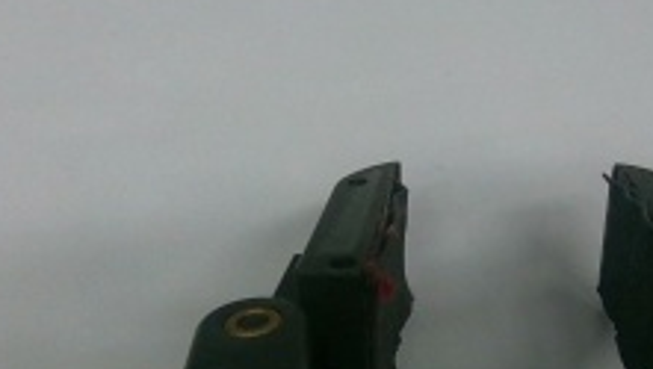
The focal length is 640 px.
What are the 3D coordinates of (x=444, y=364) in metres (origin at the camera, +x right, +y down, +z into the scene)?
(0.020, 0.030, 0.104)

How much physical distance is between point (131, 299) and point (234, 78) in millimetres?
52

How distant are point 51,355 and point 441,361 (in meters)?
0.07

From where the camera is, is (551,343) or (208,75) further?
(208,75)

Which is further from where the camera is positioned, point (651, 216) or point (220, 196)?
point (220, 196)

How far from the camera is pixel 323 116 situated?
136 mm

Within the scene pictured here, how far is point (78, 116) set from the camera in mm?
144

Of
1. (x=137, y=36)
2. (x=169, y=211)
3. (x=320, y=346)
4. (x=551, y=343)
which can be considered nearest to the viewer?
(x=320, y=346)

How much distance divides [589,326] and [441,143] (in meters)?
0.05

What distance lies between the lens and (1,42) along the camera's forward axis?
159 mm

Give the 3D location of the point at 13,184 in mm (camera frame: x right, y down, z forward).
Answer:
(-59, 0, 137)

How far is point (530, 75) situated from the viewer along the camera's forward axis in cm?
13.6

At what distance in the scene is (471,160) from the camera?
12.5 centimetres

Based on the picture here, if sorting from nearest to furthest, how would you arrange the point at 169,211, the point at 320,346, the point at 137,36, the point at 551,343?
the point at 320,346 < the point at 551,343 < the point at 169,211 < the point at 137,36

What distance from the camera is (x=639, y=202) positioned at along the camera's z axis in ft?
0.26

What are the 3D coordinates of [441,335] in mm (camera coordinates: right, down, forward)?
(20, 26, 107)

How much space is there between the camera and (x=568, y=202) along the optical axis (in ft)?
0.39

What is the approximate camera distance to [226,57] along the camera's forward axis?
0.15 m

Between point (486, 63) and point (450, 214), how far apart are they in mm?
40

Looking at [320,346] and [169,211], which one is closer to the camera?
[320,346]

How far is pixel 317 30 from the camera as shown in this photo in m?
0.15

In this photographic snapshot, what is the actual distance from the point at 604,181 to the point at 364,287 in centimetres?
7.4

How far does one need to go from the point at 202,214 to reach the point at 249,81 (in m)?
0.03
